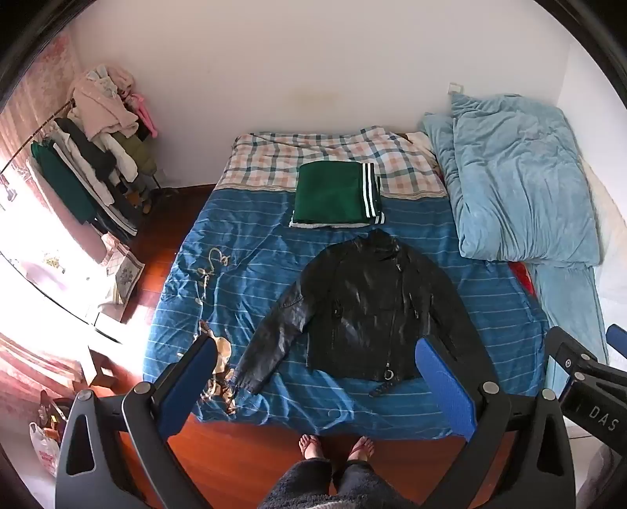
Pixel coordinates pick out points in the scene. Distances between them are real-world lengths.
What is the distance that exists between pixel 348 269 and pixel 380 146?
70.2 centimetres

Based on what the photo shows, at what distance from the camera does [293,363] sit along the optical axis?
2.074ft

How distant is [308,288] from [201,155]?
4.589ft

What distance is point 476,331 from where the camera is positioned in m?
0.61

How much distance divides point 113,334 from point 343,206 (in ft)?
5.73

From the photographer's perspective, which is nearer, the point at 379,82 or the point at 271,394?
the point at 271,394

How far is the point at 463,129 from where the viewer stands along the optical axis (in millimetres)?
840

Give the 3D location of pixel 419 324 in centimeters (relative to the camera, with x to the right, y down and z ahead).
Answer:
(31.1, 17.5, 64.8)

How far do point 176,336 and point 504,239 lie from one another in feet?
3.88

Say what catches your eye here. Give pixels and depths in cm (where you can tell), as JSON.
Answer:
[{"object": "light blue duvet", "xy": [521, 180]}, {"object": "bed", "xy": [243, 274], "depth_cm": 81.0}, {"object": "loaded clothes rack", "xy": [90, 157]}, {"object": "black leather jacket", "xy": [368, 302], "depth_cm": 70.6}, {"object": "checked blanket", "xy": [274, 161], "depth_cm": 113.9}]

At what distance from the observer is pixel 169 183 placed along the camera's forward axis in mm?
1732

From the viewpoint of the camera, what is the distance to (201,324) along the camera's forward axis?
709 mm

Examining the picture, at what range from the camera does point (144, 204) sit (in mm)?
1700

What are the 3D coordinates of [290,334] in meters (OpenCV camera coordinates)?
(-0.066, 0.197, 0.662)

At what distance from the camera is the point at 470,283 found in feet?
2.32

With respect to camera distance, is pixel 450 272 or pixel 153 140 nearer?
pixel 450 272

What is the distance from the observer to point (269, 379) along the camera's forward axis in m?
0.61
